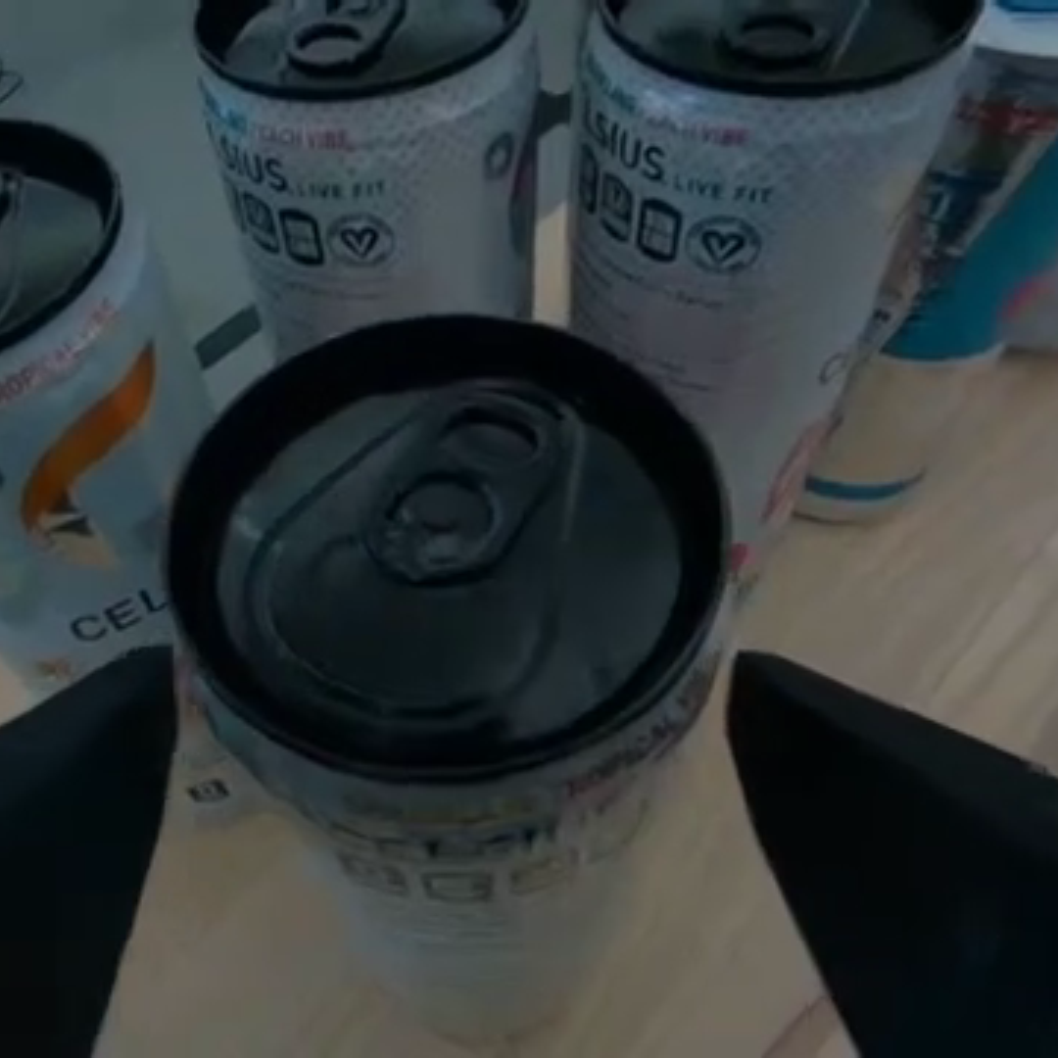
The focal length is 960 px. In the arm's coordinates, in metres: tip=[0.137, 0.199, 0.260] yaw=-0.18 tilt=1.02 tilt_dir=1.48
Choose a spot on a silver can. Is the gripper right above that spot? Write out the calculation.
Silver can: pixel (759, 107)
Going straight down, the gripper lands at: (479, 704)
Gap right in the image ~ 0.045 m
Gap up in the image ~ 0.073 m
Image right, in the arm's axes = (cos(yaw), sin(yaw)) = (cos(-0.18), sin(-0.18)) = (0.984, -0.179)
Image up, in the arm's axes = (-sin(yaw), cos(yaw)) = (0.179, 0.984)
Move = gap right * image right + gap up * image up = 0.045 * (0.984, -0.179) + 0.073 * (0.179, 0.984) = (0.057, 0.064) m
Target = tip + move = (0.137, 0.199) + (0.057, 0.064) = (0.194, 0.263) m
Length of the move = sqrt(0.057**2 + 0.064**2) = 0.086 m
Lined up (within 0.02 m)? 0.086 >= 0.02, so no
